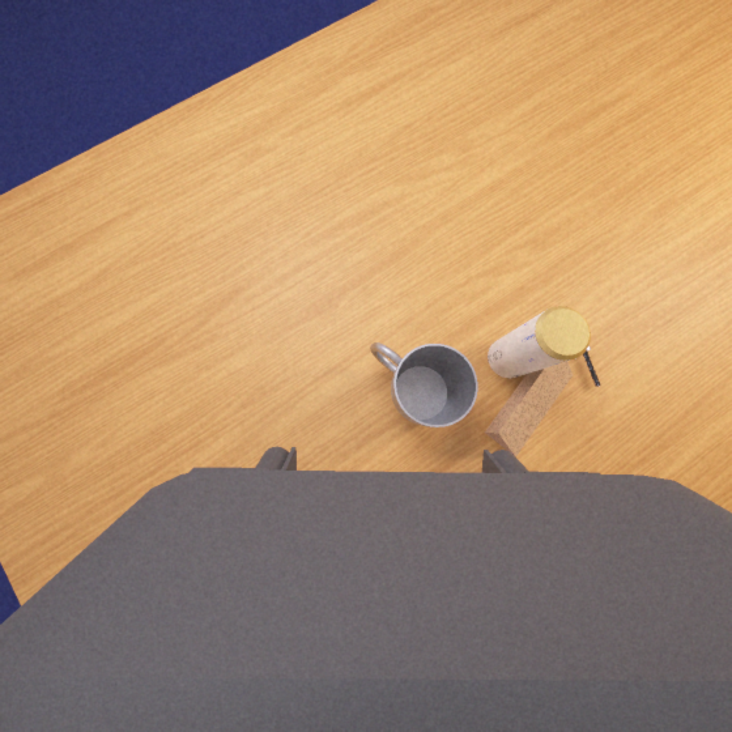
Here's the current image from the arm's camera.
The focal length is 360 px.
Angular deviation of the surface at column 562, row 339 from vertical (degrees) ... 90
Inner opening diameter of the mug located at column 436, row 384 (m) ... 0.082
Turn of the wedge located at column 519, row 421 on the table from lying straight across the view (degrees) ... 51
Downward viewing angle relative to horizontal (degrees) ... 80
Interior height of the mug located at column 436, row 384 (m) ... 0.089
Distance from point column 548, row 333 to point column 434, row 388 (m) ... 0.158
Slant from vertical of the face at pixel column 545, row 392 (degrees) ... 47
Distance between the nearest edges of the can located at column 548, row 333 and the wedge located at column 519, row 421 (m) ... 0.006
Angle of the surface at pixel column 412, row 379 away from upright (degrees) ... 90
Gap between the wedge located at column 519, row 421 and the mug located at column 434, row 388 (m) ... 0.052
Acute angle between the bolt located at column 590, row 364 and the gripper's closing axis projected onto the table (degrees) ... 73
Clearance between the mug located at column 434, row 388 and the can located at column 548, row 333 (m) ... 0.053
